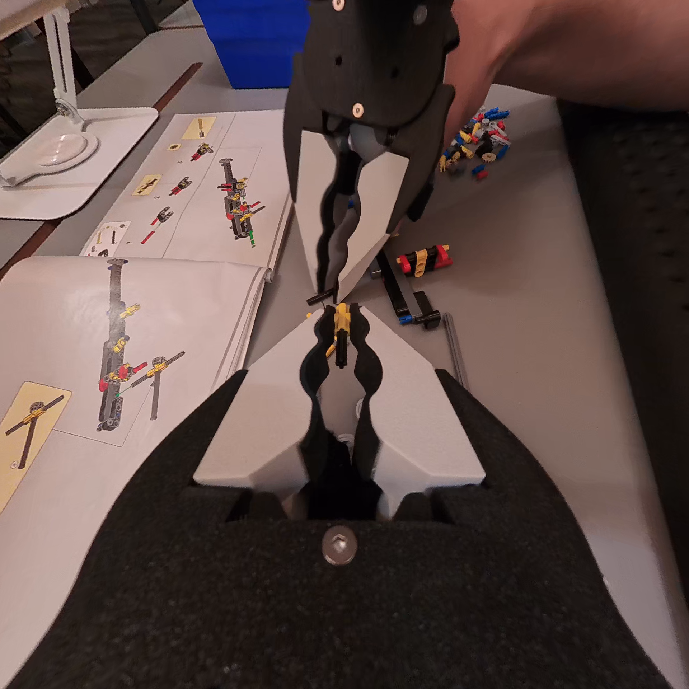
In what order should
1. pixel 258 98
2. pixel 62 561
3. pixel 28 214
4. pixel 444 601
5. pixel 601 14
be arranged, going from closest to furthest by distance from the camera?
pixel 444 601
pixel 62 561
pixel 601 14
pixel 28 214
pixel 258 98

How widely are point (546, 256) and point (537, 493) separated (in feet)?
0.737

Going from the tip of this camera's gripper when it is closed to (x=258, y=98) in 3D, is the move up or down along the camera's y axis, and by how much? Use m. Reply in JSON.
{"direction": "up", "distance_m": 0.317}

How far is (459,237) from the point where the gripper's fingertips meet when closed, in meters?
0.152

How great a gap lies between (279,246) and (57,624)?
9.60 inches

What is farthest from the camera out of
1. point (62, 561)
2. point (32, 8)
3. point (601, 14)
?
point (32, 8)

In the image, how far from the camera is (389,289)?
0.705 feet

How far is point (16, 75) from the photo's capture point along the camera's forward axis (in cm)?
230.8

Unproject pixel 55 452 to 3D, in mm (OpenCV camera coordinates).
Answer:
(-185, 69, 185)

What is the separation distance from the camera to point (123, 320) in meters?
0.217

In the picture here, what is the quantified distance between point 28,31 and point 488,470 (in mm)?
4753

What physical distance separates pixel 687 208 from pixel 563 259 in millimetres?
85

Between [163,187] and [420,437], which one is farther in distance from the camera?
[163,187]

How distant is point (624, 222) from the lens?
0.210m

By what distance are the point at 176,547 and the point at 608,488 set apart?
0.654 feet

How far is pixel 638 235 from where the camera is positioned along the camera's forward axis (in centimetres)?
20.1

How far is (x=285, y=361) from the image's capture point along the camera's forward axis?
10.0 centimetres

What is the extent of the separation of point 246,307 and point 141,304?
0.082 metres

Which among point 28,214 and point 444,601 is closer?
point 444,601

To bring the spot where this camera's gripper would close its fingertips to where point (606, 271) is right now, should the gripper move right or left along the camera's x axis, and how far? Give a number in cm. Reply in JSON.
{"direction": "right", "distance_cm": 18.7}

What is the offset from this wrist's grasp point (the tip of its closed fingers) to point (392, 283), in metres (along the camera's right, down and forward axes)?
(0.036, -0.031, 0.064)

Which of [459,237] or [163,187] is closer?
[459,237]

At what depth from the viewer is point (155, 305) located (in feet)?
0.723

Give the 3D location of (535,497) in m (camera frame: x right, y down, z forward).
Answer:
(0.040, 0.032, 0.061)

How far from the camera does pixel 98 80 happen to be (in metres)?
0.471

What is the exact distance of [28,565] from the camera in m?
0.158

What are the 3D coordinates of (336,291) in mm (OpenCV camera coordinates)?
(-6, -39, 212)
